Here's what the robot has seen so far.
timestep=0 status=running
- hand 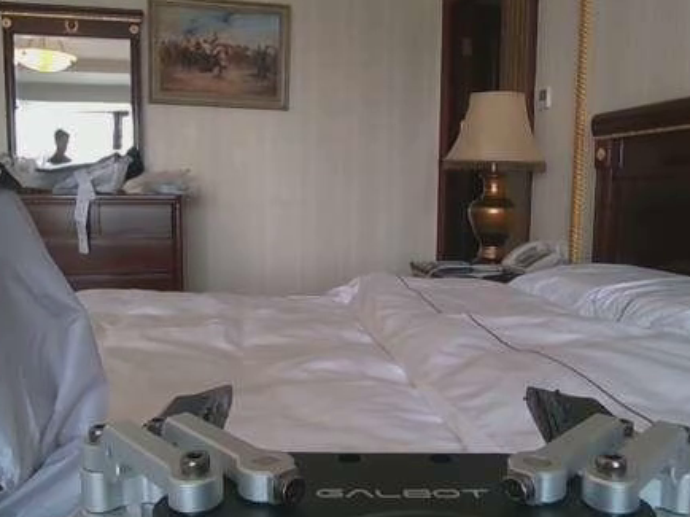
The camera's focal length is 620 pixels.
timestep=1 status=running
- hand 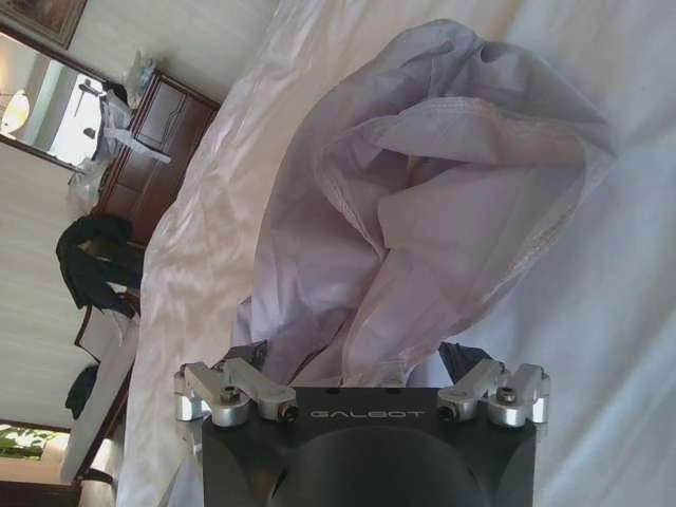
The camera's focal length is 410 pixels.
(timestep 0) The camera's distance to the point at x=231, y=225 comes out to 378 cm.
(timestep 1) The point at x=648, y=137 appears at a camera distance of 19 cm.
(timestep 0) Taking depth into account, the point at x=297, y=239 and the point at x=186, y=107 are 102 cm apart.
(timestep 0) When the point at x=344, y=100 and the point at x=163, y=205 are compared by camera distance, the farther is the point at x=344, y=100.
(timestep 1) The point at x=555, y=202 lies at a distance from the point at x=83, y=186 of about 309 cm.
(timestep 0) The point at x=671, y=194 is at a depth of 189 cm.
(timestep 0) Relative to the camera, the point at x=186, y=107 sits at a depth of 365 cm.
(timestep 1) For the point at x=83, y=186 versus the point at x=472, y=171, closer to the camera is the point at x=472, y=171.
